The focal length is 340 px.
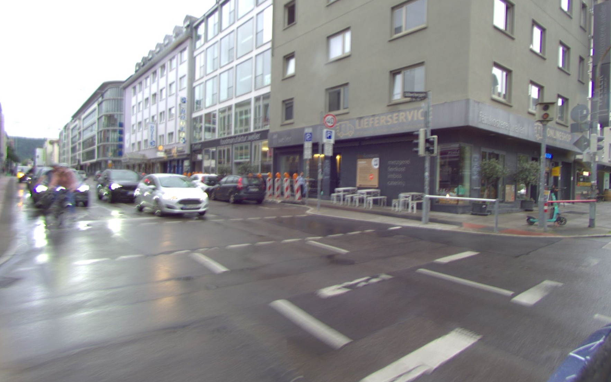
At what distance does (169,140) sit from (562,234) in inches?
1566

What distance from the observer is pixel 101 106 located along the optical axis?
77433 mm

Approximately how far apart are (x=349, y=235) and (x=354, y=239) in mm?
632

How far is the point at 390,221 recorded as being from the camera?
11949 millimetres

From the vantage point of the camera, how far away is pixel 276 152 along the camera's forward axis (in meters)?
24.0

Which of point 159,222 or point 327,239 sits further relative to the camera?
point 159,222

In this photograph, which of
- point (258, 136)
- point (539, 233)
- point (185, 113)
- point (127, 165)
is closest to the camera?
point (539, 233)

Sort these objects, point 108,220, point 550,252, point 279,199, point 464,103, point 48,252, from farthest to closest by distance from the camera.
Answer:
point 279,199 → point 464,103 → point 108,220 → point 550,252 → point 48,252

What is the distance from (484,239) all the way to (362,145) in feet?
32.9

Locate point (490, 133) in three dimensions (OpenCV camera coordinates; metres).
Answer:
(8.20, -2.44, 15.16)

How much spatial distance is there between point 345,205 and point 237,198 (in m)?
5.51

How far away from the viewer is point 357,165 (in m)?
18.4

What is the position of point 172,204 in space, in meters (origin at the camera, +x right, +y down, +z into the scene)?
(-4.40, 0.42, 11.37)

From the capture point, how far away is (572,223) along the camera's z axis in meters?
11.9

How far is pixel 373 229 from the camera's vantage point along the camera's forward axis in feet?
33.3

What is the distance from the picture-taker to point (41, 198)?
10912 mm

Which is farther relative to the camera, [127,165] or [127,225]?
[127,165]

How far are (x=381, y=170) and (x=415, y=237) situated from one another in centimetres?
856

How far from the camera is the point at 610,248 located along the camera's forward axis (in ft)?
26.8

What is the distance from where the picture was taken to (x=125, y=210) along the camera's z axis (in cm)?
1440

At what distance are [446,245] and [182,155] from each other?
33789mm

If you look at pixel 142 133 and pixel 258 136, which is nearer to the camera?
pixel 258 136

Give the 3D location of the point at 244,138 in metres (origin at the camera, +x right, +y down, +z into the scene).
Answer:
(-4.87, -4.05, 27.56)
